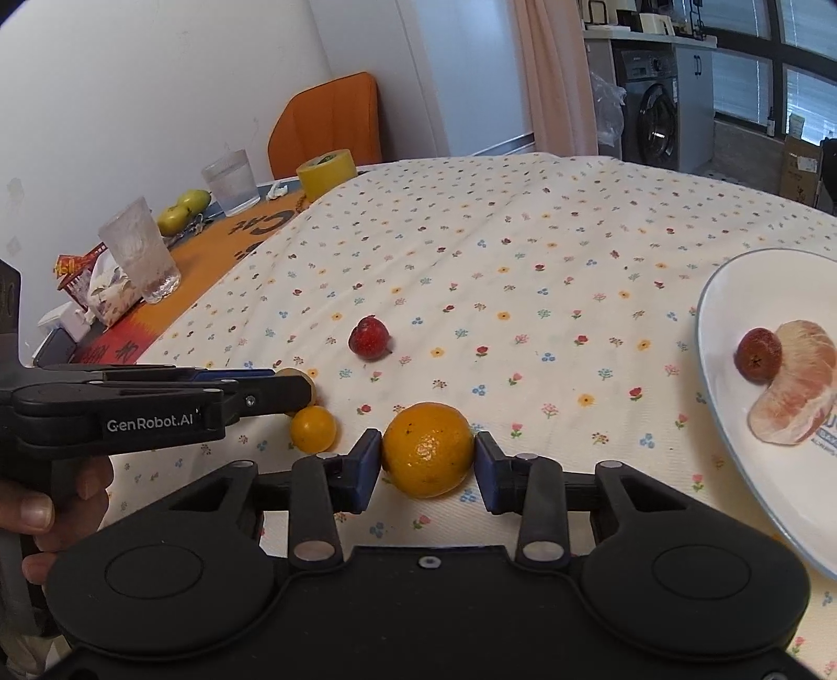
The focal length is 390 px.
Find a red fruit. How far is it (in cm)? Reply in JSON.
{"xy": [370, 338], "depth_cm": 22.5}
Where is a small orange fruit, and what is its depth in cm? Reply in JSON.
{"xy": [313, 429], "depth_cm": 18.7}
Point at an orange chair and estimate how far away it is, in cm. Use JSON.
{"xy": [327, 123], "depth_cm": 100.7}
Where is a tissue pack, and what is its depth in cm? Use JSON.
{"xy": [108, 291], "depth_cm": 40.0}
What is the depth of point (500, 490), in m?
0.10
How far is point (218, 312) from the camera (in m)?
0.33
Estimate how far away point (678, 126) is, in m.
1.44
